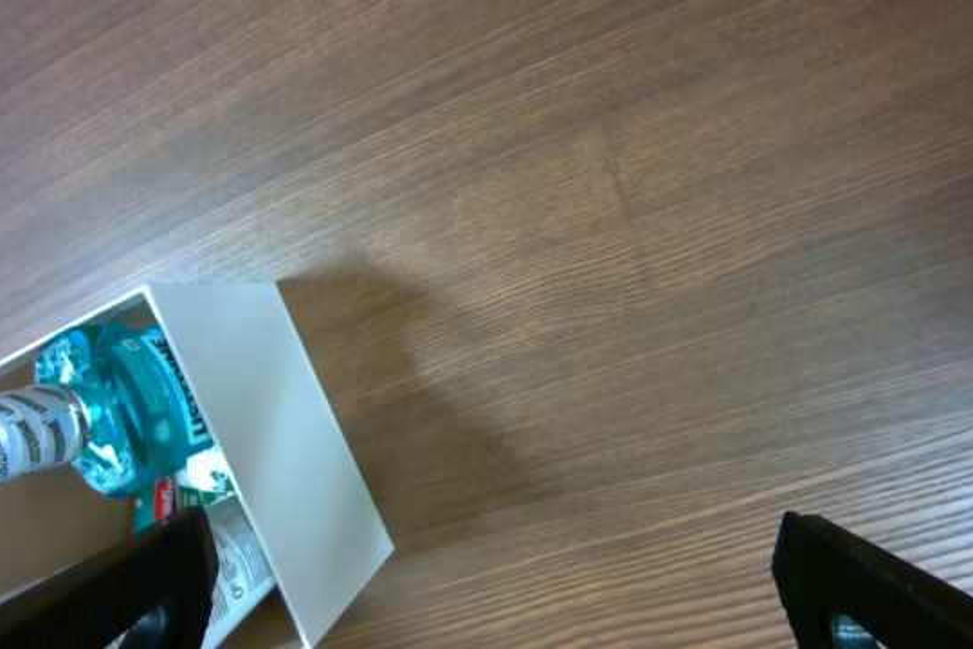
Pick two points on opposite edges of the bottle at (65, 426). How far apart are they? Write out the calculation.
Real size ≈ 5.8 cm
Endpoints: (34, 363), (97, 489)
Size in the image = √((97 − 34)² + (489 − 363)²) = 141 px
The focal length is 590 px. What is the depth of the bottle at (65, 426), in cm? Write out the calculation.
Distance = focal length × real size / size in the image = 590 × 5.8 / 141 = 24.3 cm
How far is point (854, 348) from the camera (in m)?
0.31
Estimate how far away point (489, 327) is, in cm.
34.4
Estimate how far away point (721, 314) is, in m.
0.32
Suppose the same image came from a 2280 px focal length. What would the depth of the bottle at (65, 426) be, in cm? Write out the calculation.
Distance = focal length × real size / size in the image = 2280 × 5.8 / 141 = 93.8 cm
